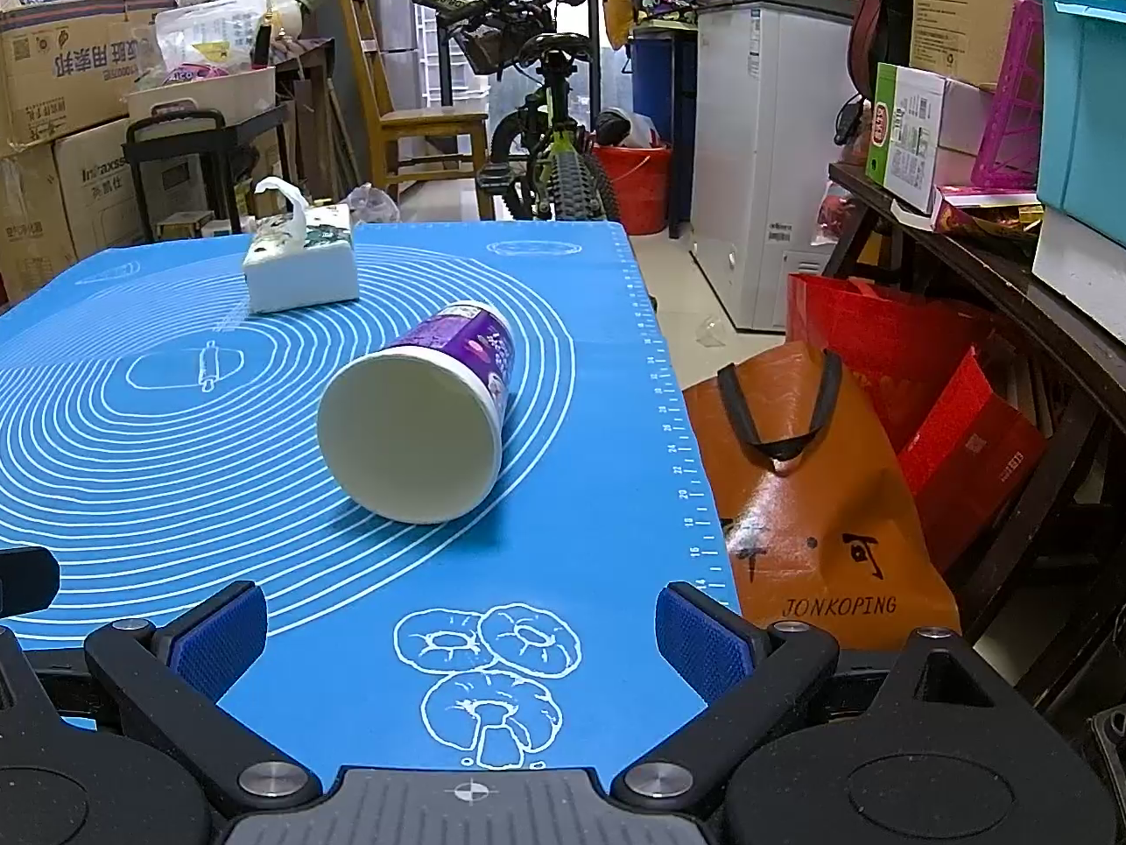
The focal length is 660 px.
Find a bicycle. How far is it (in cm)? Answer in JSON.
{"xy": [504, 31], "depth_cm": 132.4}
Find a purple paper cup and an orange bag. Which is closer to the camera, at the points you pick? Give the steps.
Purple paper cup: pixel (411, 418), depth ≈ 26.7 cm
Orange bag: pixel (825, 545), depth ≈ 55.8 cm
Compare the depths: 26.7 < 55.8
Closer to the camera: purple paper cup
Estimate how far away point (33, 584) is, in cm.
15.3
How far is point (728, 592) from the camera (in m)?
0.25
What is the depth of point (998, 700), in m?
0.06
